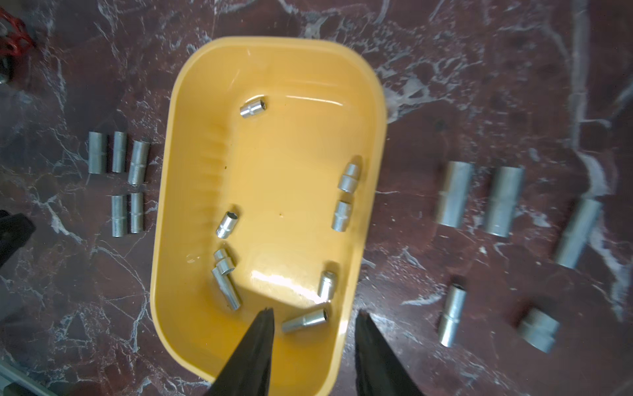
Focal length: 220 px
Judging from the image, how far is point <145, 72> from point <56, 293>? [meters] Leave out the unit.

0.333

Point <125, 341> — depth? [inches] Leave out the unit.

11.6

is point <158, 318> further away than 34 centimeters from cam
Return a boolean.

False

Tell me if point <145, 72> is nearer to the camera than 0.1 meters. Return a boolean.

False

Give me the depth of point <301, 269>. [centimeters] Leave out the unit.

21.9

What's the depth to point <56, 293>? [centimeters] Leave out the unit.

32.9

